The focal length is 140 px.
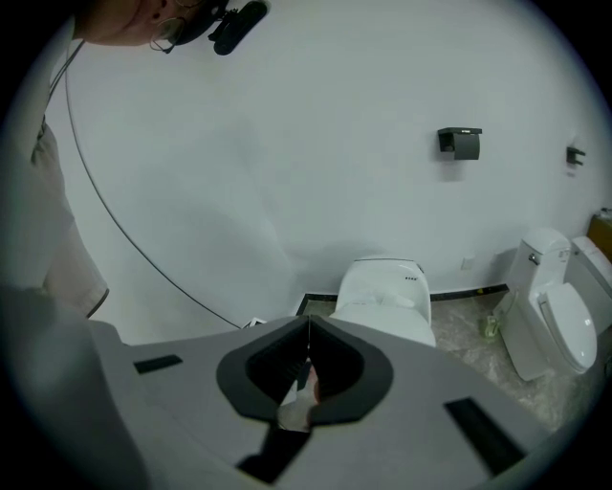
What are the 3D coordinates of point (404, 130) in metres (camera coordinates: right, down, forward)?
(0.413, -0.503, 0.465)

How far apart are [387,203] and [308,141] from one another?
0.51 meters

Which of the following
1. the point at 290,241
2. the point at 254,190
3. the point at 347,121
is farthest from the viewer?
the point at 290,241

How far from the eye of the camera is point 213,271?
585 millimetres

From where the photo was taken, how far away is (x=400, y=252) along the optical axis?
77.8cm

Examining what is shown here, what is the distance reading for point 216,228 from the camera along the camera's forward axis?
2.032 ft

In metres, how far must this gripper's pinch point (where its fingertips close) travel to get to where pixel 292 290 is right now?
1.08

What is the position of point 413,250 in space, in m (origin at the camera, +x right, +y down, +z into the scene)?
(0.610, 0.028, 0.740)

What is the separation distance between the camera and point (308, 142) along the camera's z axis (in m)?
0.63

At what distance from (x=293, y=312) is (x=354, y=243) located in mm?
727

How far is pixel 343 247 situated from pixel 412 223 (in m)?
0.42

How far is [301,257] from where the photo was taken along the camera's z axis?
1.07 m

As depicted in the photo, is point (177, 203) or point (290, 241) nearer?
point (177, 203)

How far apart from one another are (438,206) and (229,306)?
115.9cm

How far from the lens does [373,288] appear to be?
0.62m

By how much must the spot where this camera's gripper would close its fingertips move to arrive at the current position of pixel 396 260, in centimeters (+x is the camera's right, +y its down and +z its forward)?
(36.9, 1.0, 44.1)

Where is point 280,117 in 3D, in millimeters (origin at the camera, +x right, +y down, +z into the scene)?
(-148, -659, 592)

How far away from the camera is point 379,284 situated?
1.964 ft

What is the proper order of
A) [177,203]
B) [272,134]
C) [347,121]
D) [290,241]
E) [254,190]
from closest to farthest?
[177,203] < [347,121] < [272,134] < [254,190] < [290,241]

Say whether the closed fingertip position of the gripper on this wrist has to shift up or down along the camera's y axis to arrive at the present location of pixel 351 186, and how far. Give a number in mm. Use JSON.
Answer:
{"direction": "up", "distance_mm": 354}

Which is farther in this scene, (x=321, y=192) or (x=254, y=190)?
(x=254, y=190)

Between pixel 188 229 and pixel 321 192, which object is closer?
pixel 188 229

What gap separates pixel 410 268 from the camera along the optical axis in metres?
0.51

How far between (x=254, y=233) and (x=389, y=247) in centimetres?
80.9

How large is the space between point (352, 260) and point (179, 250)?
3.046ft

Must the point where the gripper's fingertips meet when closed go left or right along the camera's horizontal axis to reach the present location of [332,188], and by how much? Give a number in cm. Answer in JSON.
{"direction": "right", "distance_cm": 12.7}

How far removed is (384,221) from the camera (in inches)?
28.35
